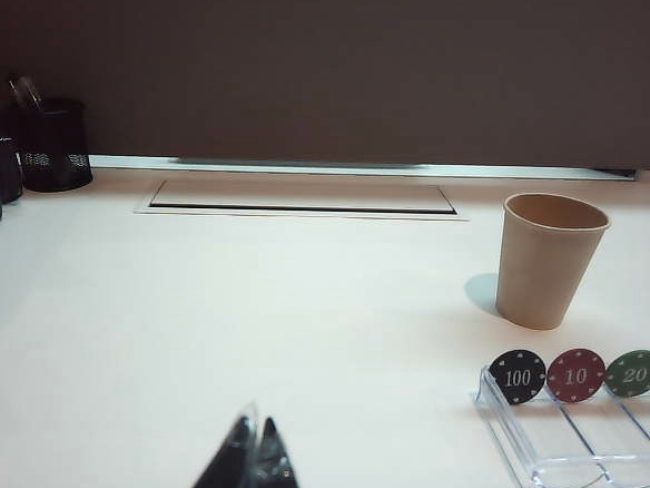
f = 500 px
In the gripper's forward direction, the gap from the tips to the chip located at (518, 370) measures 17.5 cm.
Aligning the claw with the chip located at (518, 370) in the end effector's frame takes 14.3 cm right and 15.0 cm down.
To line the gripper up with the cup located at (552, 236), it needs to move 18.5 cm right.
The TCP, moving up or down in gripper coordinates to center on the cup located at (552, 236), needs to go 9.7 cm down.
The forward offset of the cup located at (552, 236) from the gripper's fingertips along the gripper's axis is 25.4 cm.
